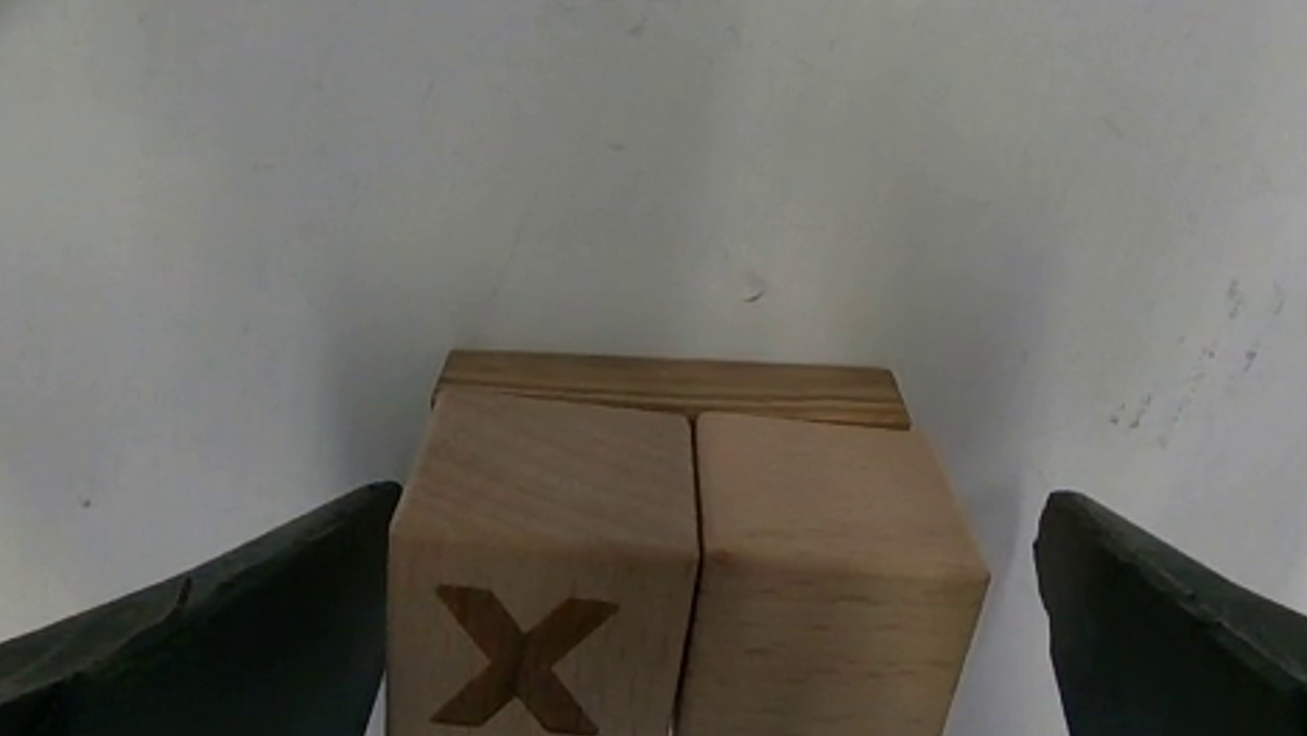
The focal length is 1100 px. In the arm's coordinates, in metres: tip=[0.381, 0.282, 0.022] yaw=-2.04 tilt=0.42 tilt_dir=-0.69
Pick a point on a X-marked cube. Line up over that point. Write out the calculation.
X-marked cube: at (544, 617)
Spot straight below the gripper: (719, 511)
Error right in the image ~ -0.020 m
Error up in the image ~ 0.012 m, after correcting for the viewing angle (in raw pixels, the point is below the landing spot)
Image right, in the arm's axes = (cos(yaw), sin(yaw)) = (cos(-2.04), sin(-2.04)) = (-0.452, -0.892)
Image up, in the arm's axes = (-sin(yaw), cos(yaw)) = (0.892, -0.452)
Move = error right * image right + error up * image up = -0.020 * (-0.452, -0.892) + 0.012 * (0.892, -0.452) = (0.020, 0.012) m
Target = tip + move = (0.381, 0.282) + (0.020, 0.012) = (0.401, 0.294) m
Length of the move = sqrt(0.020**2 + 0.012**2) = 0.023 m
Lined up before moving (within 0.02 m)? 0.023 >= 0.02, so no
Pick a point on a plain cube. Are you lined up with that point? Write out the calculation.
Plain cube: at (835, 600)
Spot straight below the gripper: (719, 511)
Error right in the image ~ 0.010 m
Error up in the image ~ 0.013 m, after correcting for the viewing angle (in raw pixels, the point is below the landing spot)
Image right, in the arm's axes = (cos(yaw), sin(yaw)) = (cos(-2.04), sin(-2.04)) = (-0.452, -0.892)
Image up, in the arm's axes = (-sin(yaw), cos(yaw)) = (0.892, -0.452)
Move = error right * image right + error up * image up = 0.010 * (-0.452, -0.892) + 0.013 * (0.892, -0.452) = (0.007, -0.015) m
Target = tip + move = (0.381, 0.282) + (0.007, -0.015) = (0.388, 0.267) m
Length of the move = sqrt(0.007**2 + (-0.015)**2) = 0.017 m
Lined up (within 0.02 m)? 0.017 < 0.02, so yes
